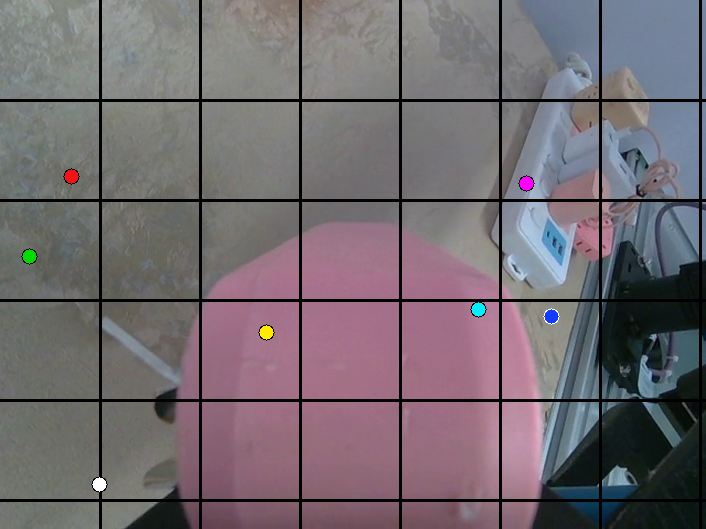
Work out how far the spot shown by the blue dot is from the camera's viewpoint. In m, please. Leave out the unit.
0.414
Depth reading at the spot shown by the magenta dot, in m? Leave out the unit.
0.394
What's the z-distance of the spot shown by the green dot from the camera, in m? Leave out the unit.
0.178
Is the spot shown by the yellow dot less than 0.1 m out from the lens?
Yes.
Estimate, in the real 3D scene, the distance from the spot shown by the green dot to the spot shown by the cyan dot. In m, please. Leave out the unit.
0.191
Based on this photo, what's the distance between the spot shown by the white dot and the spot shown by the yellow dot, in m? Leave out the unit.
0.164
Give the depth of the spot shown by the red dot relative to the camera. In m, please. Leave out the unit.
0.195
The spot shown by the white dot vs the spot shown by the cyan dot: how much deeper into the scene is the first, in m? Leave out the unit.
0.107
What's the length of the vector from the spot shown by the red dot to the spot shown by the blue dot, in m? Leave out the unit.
0.397
